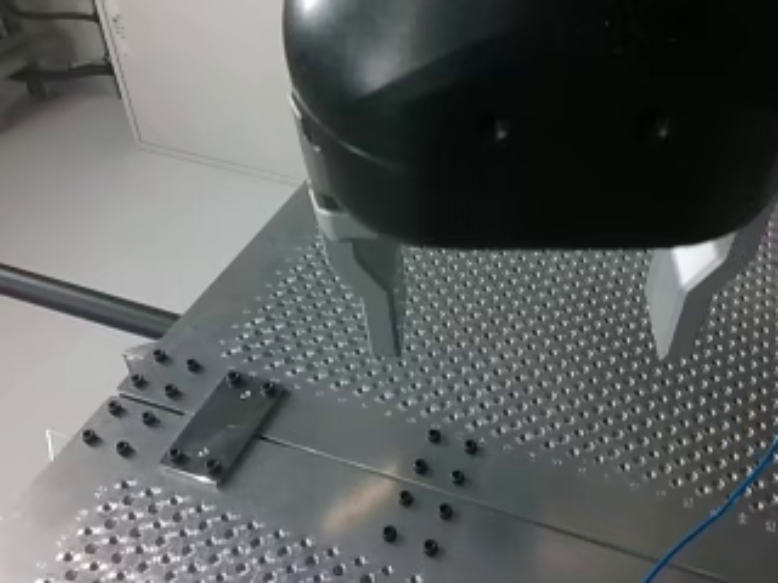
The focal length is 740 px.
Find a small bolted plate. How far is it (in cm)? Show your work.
Position in the image: (200, 455)
Edge pixels: (187, 477), (255, 379)
Apparent span = √((255 − 187)² + (477 − 379)²) = 119 px
Real span ≈ 9.6 cm
Distance from the camera = focal length × real span / apparent span = 740 × 9.6 / 119 = 59.7 cm
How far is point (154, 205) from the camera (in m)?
1.932
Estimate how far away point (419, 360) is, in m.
0.639
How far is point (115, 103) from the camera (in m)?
2.291
